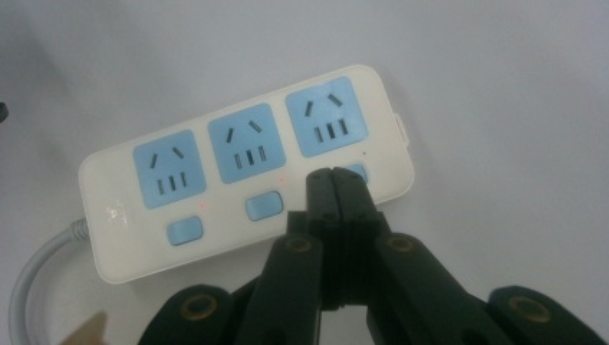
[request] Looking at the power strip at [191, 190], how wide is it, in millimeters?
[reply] 69 mm
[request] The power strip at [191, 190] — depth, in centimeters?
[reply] 15.6 cm
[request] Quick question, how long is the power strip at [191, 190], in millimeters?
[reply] 167 mm
